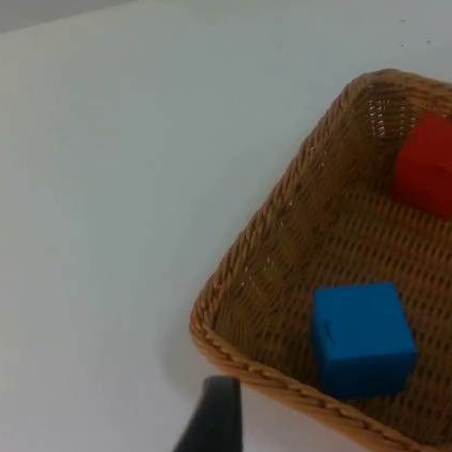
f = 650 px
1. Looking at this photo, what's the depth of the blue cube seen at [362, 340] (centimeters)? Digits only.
37.7
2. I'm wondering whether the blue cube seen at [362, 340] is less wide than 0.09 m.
Yes
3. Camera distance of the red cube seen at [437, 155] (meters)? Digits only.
0.465
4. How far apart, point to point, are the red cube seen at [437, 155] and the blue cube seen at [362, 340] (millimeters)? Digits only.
165
